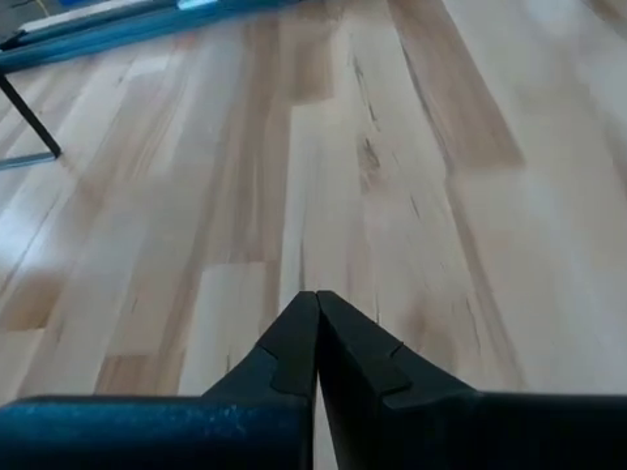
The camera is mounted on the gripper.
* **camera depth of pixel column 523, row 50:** 308 mm.
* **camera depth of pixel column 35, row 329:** 220 mm.
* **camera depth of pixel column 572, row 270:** 188 mm.
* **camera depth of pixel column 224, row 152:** 298 mm.
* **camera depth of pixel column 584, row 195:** 214 mm.
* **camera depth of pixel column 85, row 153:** 336 mm.
